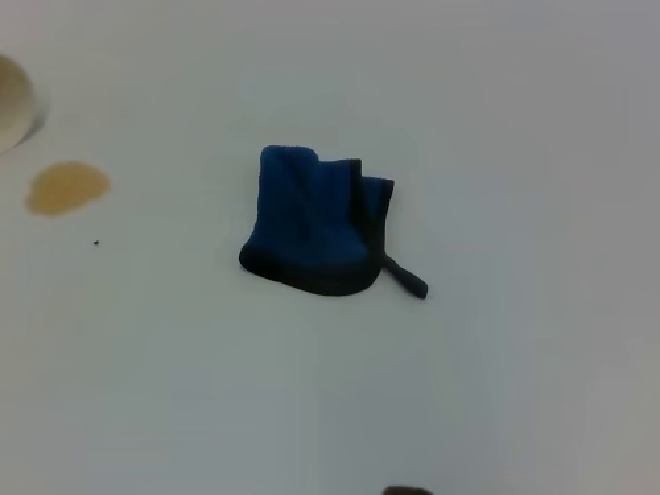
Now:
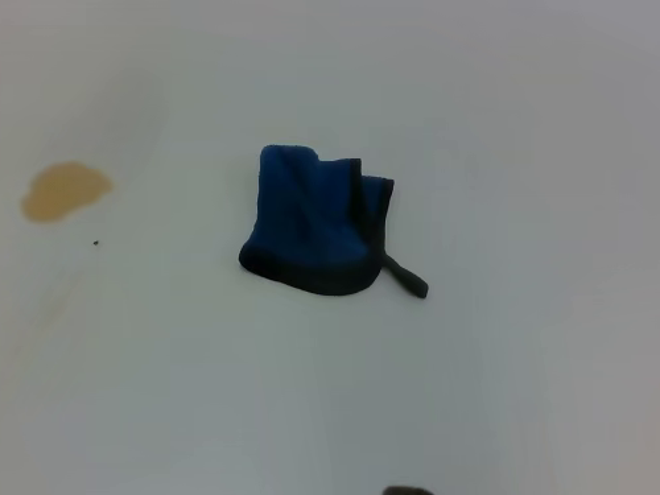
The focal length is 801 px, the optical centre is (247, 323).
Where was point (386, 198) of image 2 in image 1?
[386, 199]
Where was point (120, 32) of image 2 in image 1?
[121, 32]
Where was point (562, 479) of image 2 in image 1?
[562, 480]
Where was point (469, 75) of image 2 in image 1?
[469, 77]
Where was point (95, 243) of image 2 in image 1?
[96, 242]
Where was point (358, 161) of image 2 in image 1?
[358, 162]
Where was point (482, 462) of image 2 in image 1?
[482, 463]
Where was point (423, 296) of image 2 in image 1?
[423, 296]
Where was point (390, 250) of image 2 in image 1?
[390, 250]
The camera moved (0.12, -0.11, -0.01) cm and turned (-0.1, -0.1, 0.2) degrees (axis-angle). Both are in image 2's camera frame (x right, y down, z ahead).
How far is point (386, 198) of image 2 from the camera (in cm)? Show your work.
Match in image 1: (386, 199)
Lens distortion: small
Without the rotation = (386, 199) rotated by (0.1, 0.1, -0.2) degrees = (387, 197)
Disparity in x = 387 - 386 = 1 px, too small to triangulate
Estimated depth ≈ 59.8 cm
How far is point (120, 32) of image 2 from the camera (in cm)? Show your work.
Match in image 1: (121, 32)
Lens distortion: small
Without the rotation = (121, 32) rotated by (0.1, 0.1, -0.2) degrees = (121, 31)
Disparity in x = 121 - 120 = 1 px, too small to triangulate
Estimated depth ≈ 71.6 cm
